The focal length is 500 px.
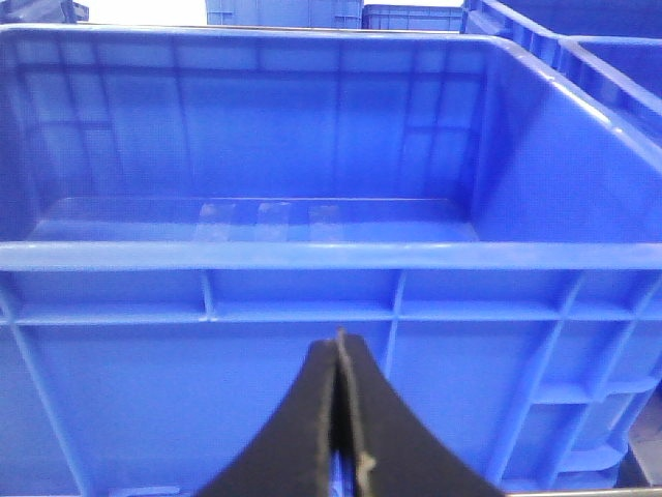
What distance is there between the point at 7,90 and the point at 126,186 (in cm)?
12.0

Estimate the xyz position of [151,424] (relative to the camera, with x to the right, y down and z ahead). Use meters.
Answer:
(-0.079, 0.080, 0.220)

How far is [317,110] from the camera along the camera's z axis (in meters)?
0.446

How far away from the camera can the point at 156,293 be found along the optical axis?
0.179 metres

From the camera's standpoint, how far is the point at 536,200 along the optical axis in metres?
0.357

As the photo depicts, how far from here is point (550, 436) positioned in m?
0.241

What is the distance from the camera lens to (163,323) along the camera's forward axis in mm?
184

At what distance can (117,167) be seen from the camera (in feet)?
1.535

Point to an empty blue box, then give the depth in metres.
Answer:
[310, 256], 0.169 metres

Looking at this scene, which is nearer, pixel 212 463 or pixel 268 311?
pixel 268 311

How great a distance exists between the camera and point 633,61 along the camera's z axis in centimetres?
43.8

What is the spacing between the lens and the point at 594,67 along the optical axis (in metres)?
0.371

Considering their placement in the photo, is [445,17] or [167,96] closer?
[167,96]

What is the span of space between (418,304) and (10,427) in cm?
17.6

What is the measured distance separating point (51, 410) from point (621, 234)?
0.277 m

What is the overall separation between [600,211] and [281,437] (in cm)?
26.3

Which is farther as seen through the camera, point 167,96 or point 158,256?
point 167,96

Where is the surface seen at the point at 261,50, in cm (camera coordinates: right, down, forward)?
(-6.1, -15.3, 41.5)
